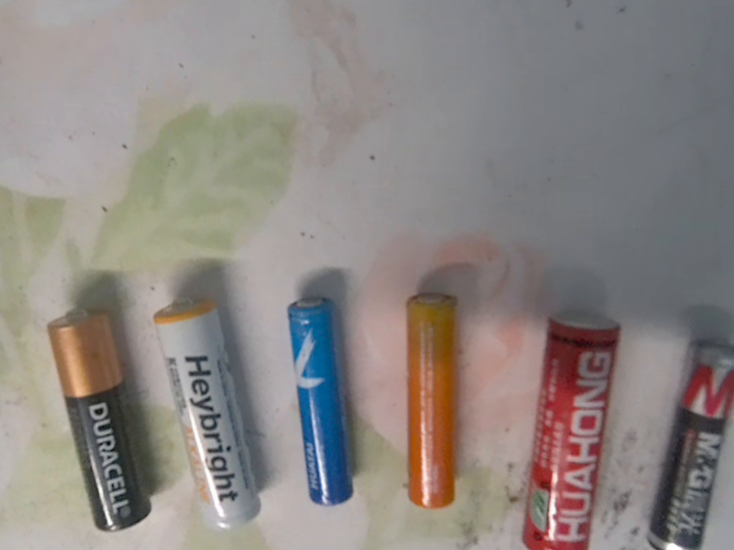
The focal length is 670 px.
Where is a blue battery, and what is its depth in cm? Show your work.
Position in the image: (315, 337)
Opposite edges: (309, 299), (334, 504)
Size in pixels = sqrt((334 - 309)^2 + (504 - 299)^2) = 207 px
Actual size ≈ 4.4 cm
Depth = focal length * actual size / size in pixels = 670 * 4.4 / 207 = 14.2 cm
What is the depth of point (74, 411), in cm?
15.4
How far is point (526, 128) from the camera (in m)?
0.13
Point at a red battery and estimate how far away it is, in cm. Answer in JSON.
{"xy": [581, 337], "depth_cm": 13.1}
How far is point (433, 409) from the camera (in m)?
0.14
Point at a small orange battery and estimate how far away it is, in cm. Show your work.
Position in the image: (434, 308)
Opposite edges: (431, 293), (431, 507)
Size in pixels = 507 - 293 = 214 px
Actual size ≈ 4.5 cm
Depth = focal length * actual size / size in pixels = 670 * 4.5 / 214 = 14.1 cm
